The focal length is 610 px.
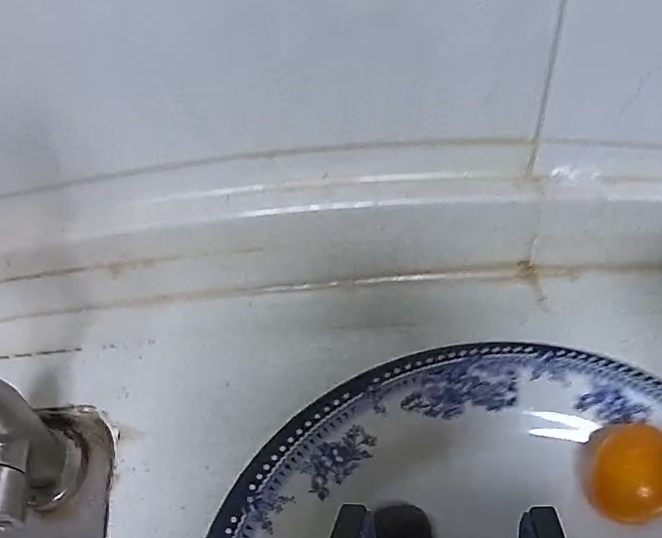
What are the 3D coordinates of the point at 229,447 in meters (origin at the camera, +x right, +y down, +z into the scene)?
(-0.040, 0.067, 0.225)

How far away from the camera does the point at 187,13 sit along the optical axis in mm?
200

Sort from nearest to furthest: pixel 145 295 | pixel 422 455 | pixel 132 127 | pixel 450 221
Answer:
1. pixel 422 455
2. pixel 132 127
3. pixel 450 221
4. pixel 145 295

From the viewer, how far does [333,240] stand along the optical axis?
0.26 meters

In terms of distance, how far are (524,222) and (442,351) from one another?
72 millimetres

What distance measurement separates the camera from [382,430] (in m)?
0.21

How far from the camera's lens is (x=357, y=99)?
22.9 cm

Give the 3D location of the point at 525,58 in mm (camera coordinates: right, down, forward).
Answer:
(70, -82, 214)

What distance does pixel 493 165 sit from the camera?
0.25 metres

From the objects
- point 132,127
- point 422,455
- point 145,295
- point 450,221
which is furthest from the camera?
point 145,295

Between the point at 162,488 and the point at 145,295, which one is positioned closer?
the point at 162,488

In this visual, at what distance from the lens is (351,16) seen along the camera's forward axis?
20.4 cm

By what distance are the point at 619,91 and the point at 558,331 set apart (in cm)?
10.7

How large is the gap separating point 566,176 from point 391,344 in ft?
0.35

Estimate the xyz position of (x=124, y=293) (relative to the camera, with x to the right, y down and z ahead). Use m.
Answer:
(-0.098, 0.009, 0.276)

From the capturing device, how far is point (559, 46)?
0.686 feet

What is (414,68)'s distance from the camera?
219 millimetres

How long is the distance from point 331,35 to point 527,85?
0.08 meters

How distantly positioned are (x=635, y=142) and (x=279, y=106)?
0.15 m

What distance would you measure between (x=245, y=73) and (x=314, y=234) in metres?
0.08

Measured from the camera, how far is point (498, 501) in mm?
194

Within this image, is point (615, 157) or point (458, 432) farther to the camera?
point (615, 157)

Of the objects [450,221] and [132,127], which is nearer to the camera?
[132,127]
